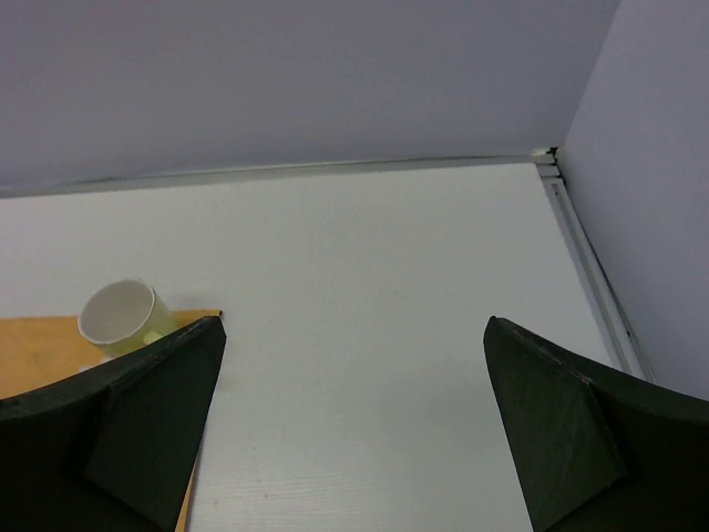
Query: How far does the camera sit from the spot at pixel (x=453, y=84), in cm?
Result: The camera is 63 cm from the spot at pixel (x=453, y=84).
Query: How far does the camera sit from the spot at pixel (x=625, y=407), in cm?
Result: The camera is 7 cm from the spot at pixel (x=625, y=407).
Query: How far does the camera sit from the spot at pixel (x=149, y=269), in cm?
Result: The camera is 63 cm from the spot at pixel (x=149, y=269).
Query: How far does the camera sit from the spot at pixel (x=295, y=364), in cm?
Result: The camera is 53 cm from the spot at pixel (x=295, y=364).
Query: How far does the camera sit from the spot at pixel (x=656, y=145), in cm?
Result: The camera is 49 cm from the spot at pixel (x=656, y=145).
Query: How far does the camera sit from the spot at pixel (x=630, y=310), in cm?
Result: The camera is 56 cm from the spot at pixel (x=630, y=310).
